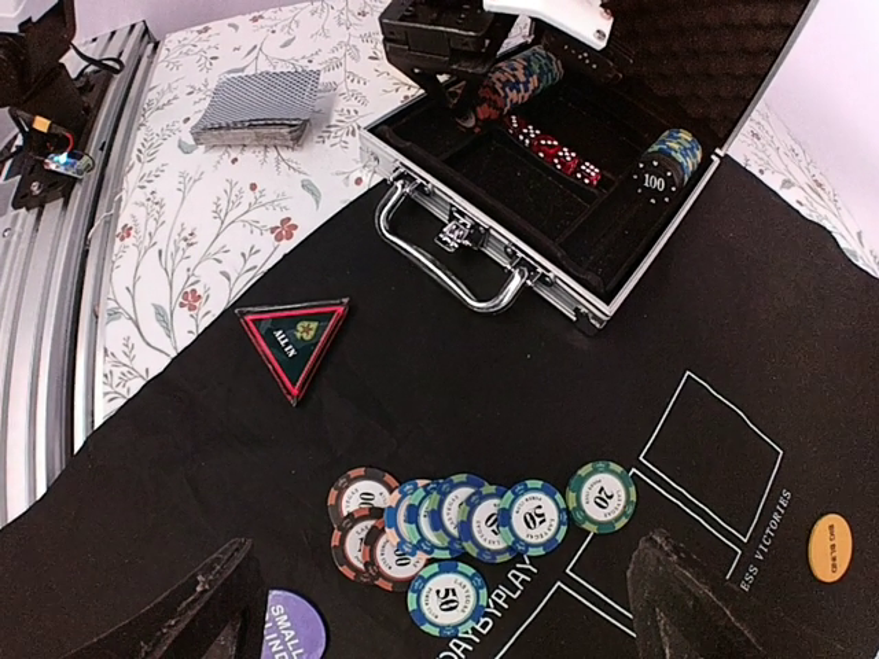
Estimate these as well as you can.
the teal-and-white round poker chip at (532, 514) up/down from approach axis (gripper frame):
0.10m down.
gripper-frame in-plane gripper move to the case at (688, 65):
0.19m to the right, 0.15m up.
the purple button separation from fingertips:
0.16m.
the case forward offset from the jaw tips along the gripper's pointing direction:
0.29m.
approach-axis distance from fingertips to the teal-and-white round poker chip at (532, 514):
0.10m.
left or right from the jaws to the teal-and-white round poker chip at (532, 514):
Right.
